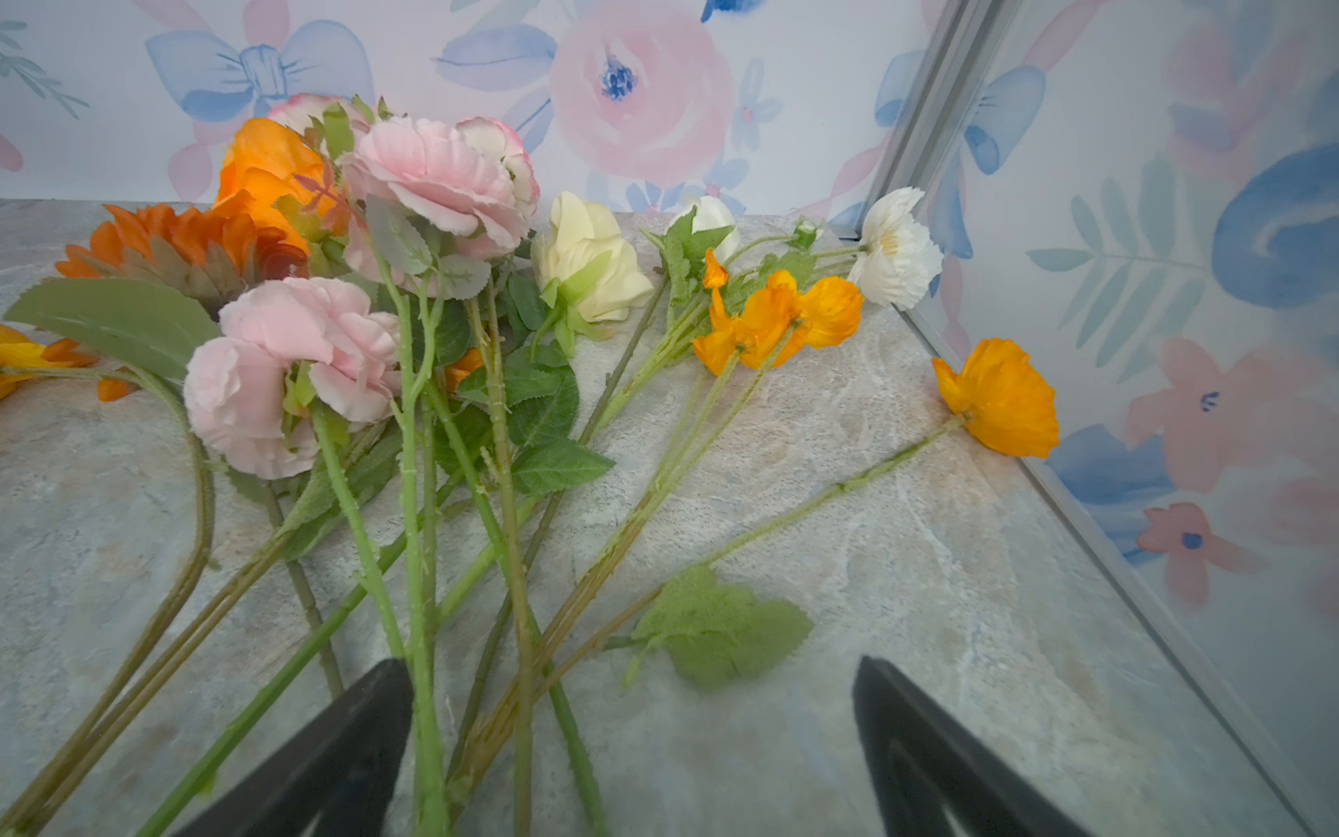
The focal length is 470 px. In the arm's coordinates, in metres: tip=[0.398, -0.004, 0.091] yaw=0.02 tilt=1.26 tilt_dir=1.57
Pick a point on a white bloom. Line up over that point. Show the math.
White bloom: at (899, 263)
Going straight down, the gripper lands at: (624, 775)
Error right in the image ≈ 0.169 m
Error up in the image ≈ 0.251 m
Image right, in the arm's axes = (cos(yaw), sin(yaw)) = (cos(0.02), sin(0.02)) = (1.000, 0.020)
Image up, in the arm's axes = (-sin(yaw), cos(yaw)) = (-0.020, 1.000)
Move = error right × image right + error up × image up = 0.169 × (1.000, 0.020) + 0.251 × (-0.020, 1.000) = (0.164, 0.254) m
Target = tip + move = (0.398, -0.004) + (0.164, 0.254) = (0.562, 0.250) m
Distance to move = √(0.164² + 0.254²) = 0.302 m
Lined up already (within 0.02 m)? 0.302 ≥ 0.02, so no
